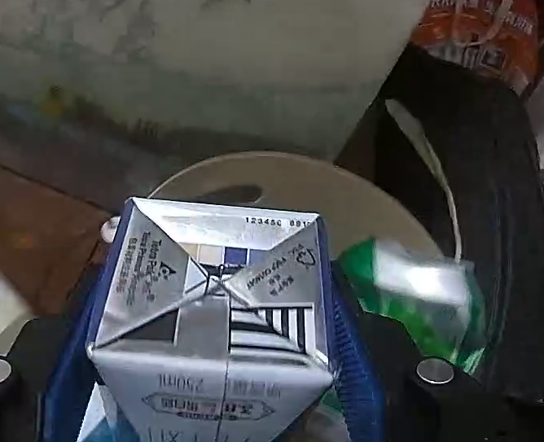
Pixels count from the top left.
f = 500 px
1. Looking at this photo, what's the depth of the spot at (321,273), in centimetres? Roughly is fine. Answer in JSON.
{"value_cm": 10}
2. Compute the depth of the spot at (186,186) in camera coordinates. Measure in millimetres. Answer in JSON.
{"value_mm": 319}
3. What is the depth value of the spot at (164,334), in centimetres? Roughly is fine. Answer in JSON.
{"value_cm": 9}
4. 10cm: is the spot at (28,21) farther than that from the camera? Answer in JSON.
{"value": true}
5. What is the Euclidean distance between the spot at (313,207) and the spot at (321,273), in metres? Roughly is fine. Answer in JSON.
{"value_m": 0.27}
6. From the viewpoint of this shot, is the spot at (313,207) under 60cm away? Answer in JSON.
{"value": true}
